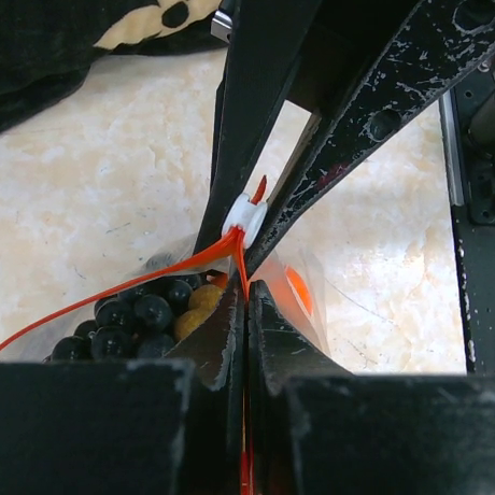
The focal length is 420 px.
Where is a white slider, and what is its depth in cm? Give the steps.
Location: (246, 215)
Endpoints: (229, 213), (259, 227)
Size in the image = √((259 − 229)² + (227 − 213)²) = 33 px
Actual size ≈ 1.0 cm
Distance from the camera = focal length × actual size / size in the image = 420 × 1.0 / 33 = 12.7 cm
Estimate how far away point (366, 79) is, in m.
0.10
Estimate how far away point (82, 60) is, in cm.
41.8
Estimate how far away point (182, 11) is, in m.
0.41
